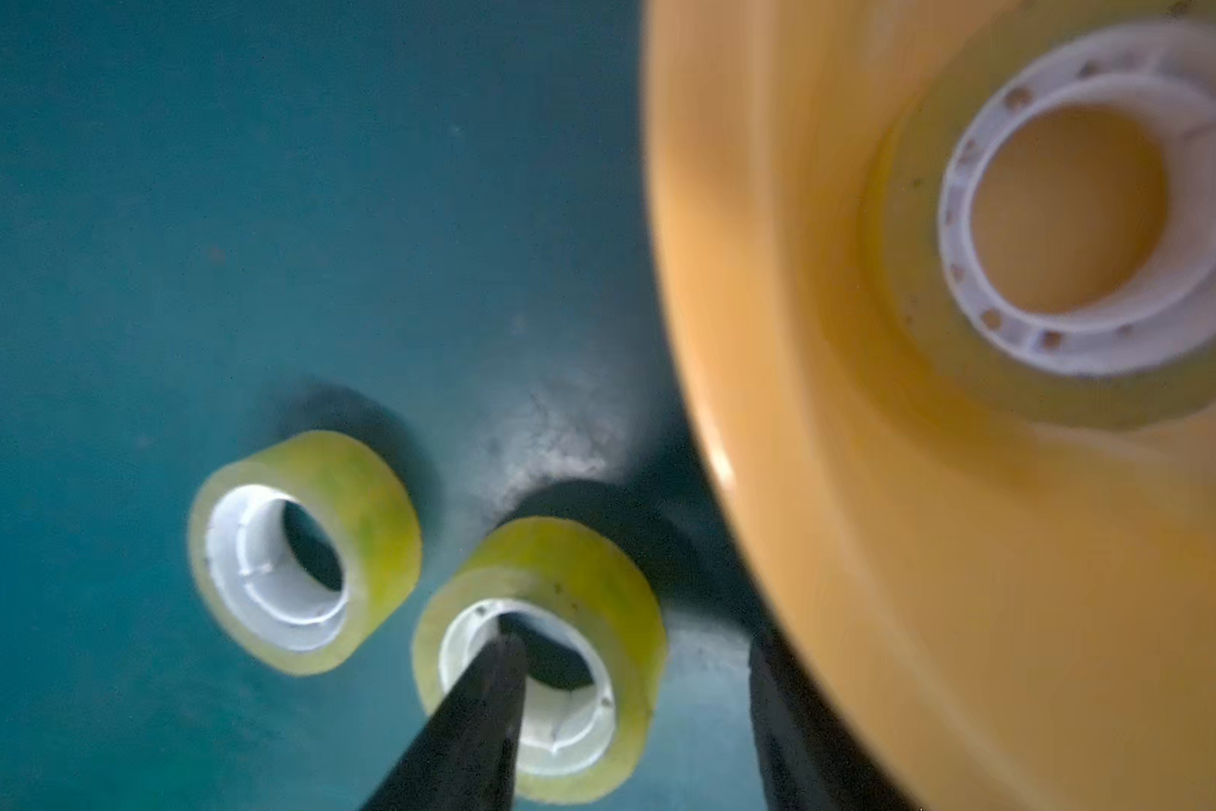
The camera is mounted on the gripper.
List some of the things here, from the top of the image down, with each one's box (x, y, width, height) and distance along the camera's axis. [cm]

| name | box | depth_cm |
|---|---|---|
| yellow tape roll | [189, 431, 232, 244] | 11.4 |
| yellow tape roll | [413, 517, 254, 287] | 9.4 |

